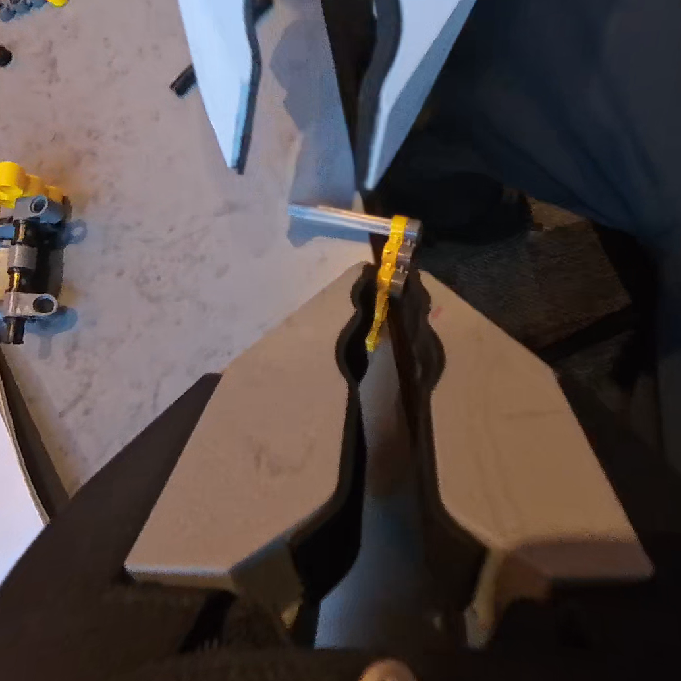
Does the gap between the lens and the thin grey axle at pixel (340, 220) exceed 0.4 meters?
[A] Yes
[B] No
Answer: B
Does the gap between the lens and the spot at pixel (324, 144) exceed 0.28 meters?
[A] Yes
[B] No
Answer: B
Does the gap between the lens and the table at pixel (145, 116) exceed 0.3 meters?
[A] No
[B] Yes
Answer: A
